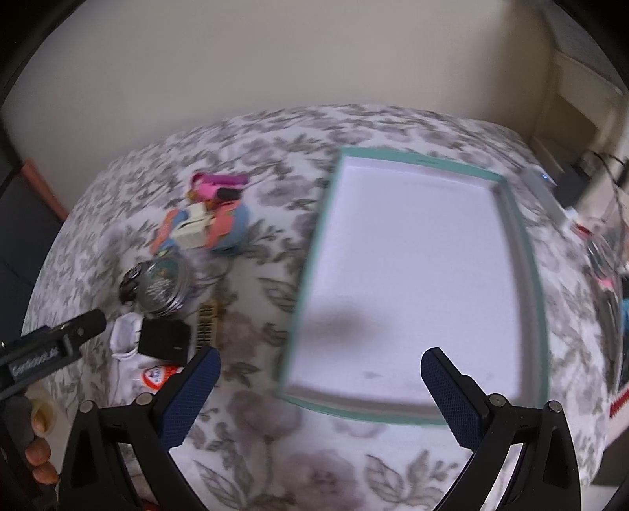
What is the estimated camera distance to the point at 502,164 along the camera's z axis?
0.951 ft

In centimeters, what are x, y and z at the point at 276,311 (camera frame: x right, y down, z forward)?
(-3.9, 3.2, 21.9)

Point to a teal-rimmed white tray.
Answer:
(527, 243)

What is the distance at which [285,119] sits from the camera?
15.90 inches

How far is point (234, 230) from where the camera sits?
0.250 meters

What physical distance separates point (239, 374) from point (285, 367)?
56 millimetres

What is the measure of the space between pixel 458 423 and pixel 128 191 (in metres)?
0.617

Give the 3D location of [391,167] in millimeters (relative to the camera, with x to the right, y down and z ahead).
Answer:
(96, -144, 286)

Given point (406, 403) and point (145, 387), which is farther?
point (145, 387)

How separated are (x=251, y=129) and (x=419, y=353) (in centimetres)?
47.6

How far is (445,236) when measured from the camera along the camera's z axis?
23.3cm

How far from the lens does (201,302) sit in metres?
0.232

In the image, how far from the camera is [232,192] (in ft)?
0.872

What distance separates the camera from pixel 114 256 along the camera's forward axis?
290 millimetres

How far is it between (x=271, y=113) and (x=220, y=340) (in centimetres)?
46.9

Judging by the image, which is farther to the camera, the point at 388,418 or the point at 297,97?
the point at 297,97

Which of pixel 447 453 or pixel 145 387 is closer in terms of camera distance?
pixel 447 453

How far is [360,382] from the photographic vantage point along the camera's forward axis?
0.179m
